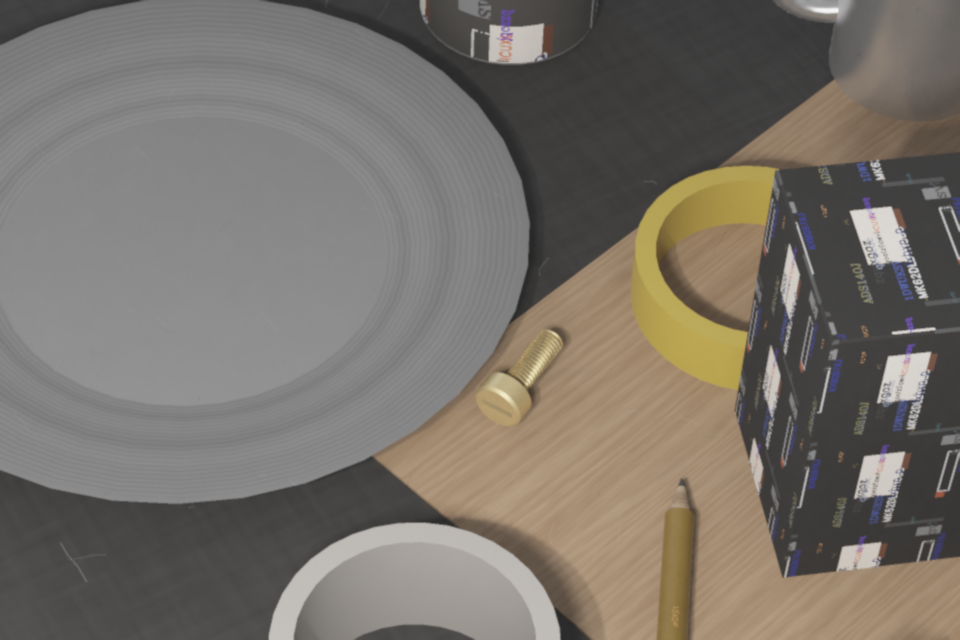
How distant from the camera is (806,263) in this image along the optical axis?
2.507ft

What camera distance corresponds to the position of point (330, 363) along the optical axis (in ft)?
2.919

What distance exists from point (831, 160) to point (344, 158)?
7.58 inches

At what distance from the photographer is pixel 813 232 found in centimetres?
77.2

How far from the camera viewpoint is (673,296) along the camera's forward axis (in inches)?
35.02

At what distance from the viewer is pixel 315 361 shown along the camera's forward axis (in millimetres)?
891

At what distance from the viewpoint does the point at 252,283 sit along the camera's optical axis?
0.915 meters

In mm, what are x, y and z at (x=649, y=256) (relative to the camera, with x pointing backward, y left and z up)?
(-902, -62, 23)

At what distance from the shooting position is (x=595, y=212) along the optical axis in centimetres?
95.0

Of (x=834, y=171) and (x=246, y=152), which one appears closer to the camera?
(x=834, y=171)

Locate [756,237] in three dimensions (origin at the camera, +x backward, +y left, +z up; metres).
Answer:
(-0.942, -0.106, 0.032)

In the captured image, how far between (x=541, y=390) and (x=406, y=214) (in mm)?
94

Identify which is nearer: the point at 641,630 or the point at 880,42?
the point at 641,630

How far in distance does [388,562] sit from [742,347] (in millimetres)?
162

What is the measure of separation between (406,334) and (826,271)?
0.189m

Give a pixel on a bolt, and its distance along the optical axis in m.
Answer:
(514, 385), 0.868 m

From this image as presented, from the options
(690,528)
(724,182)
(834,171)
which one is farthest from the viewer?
(724,182)

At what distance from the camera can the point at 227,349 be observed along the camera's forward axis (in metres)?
0.894
